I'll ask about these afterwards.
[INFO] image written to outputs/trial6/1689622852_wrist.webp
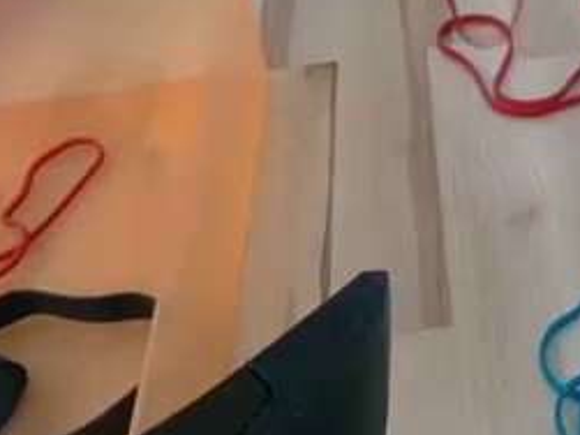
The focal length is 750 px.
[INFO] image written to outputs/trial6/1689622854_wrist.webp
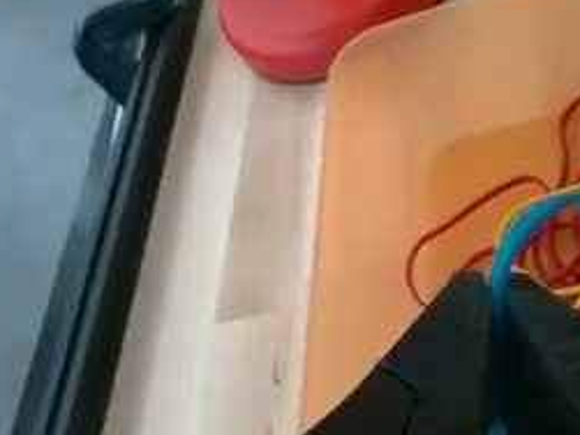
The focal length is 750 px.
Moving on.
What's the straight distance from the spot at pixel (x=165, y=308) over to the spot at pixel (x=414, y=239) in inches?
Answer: 5.2
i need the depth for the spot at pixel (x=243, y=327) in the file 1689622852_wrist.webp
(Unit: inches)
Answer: 10.9
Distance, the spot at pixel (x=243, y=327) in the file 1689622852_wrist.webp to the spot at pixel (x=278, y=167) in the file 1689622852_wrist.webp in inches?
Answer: 3.1
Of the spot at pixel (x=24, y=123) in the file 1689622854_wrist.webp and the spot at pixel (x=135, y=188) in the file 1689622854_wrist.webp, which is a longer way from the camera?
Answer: spot at pixel (x=24, y=123) in the file 1689622854_wrist.webp
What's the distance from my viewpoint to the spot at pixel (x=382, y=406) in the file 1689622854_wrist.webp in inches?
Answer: 2.6
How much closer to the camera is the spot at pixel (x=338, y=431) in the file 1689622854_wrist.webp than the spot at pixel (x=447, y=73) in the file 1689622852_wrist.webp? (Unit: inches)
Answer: 10.6
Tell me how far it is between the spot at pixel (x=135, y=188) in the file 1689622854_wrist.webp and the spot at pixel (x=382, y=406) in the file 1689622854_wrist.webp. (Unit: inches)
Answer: 14.0
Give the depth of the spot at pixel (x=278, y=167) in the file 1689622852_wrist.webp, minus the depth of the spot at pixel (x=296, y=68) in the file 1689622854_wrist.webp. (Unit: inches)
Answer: -2.3
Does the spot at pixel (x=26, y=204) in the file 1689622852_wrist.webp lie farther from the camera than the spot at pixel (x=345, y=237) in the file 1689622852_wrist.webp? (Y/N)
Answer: Y.
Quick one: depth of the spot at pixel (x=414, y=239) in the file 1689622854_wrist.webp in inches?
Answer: 11.9
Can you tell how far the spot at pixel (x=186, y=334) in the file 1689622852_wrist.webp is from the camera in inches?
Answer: 9.1
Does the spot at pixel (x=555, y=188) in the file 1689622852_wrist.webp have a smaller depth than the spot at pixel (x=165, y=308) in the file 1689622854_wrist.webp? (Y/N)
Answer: Y.
